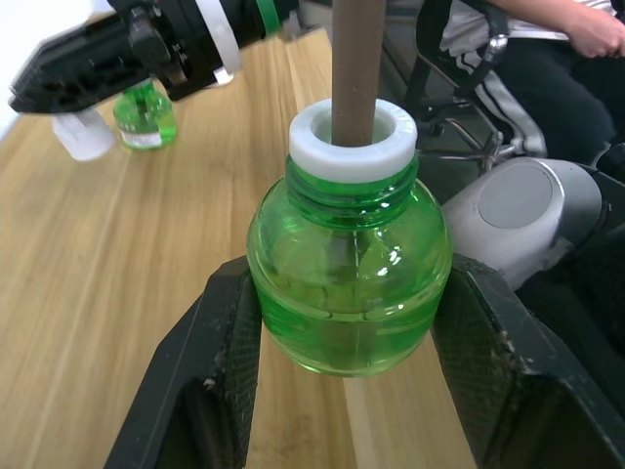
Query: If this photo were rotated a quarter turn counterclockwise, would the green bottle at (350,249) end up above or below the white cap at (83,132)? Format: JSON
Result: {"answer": "above"}
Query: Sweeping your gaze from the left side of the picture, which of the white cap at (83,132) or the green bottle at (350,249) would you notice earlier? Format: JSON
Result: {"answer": "the white cap"}
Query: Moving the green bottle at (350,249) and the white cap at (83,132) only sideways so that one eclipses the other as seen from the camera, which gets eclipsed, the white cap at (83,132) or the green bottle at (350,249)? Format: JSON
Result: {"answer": "the white cap"}
